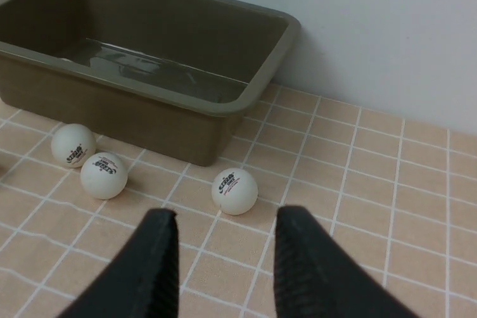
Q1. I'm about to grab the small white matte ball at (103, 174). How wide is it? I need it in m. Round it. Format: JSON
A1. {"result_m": 0.04}

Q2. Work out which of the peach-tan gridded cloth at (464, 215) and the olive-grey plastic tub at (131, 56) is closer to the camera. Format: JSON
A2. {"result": "peach-tan gridded cloth"}

